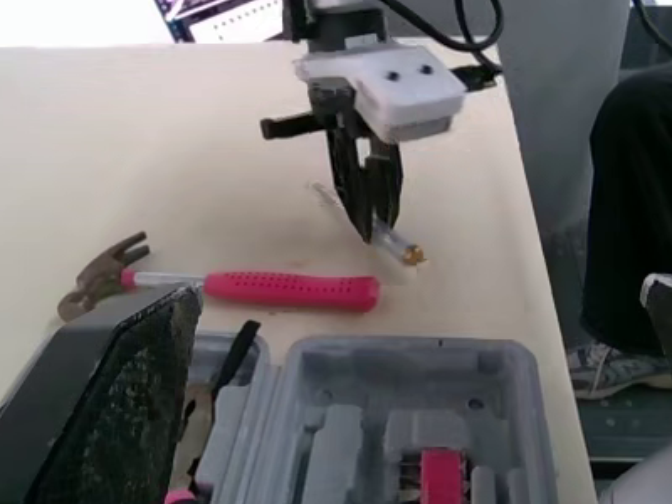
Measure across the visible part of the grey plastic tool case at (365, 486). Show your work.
True span ~ 13.3 cm
Opposite edges: (212, 486), (555, 486)
Apparent span = 555 - 212 = 343 px
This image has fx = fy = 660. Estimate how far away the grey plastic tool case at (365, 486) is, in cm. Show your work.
Distance from the camera = focal length * true span / apparent span = 660 * 13.3 / 343 = 25.6 cm
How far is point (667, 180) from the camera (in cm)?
98.4
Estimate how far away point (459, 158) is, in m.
0.488
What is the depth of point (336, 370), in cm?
31.5
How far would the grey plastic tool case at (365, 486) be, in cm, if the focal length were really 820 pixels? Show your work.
Distance from the camera = focal length * true span / apparent span = 820 * 13.3 / 343 = 31.8 cm
